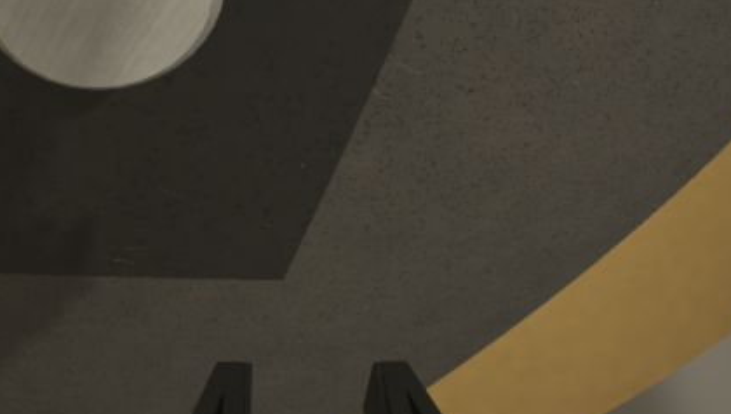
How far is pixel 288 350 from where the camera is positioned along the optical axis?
0.59m

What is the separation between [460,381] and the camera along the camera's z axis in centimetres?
282.3

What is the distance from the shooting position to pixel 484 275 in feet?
1.86

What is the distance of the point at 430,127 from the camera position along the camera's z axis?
38.8 cm

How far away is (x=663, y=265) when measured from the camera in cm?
238.8

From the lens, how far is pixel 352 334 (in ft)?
1.95

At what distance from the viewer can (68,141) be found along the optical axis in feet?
1.02

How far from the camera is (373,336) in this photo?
24.04 inches
